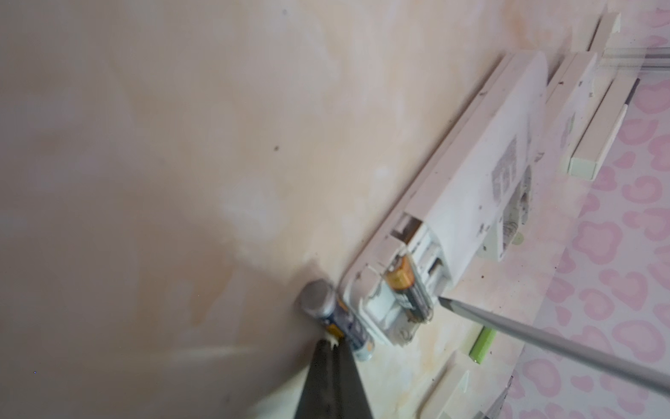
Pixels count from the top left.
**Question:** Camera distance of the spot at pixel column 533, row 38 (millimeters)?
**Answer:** Maybe 147 mm.

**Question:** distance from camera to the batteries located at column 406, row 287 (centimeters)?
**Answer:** 9.8 cm or so.

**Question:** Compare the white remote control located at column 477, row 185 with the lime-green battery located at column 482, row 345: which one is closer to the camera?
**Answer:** The white remote control sits closer.

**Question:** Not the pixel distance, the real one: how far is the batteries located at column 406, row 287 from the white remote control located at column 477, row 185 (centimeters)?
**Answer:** I'd say 4.6 cm.

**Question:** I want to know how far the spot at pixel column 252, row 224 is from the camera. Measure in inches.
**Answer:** 2.6 in, roughly.

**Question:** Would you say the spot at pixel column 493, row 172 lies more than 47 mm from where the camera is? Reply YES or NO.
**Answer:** YES

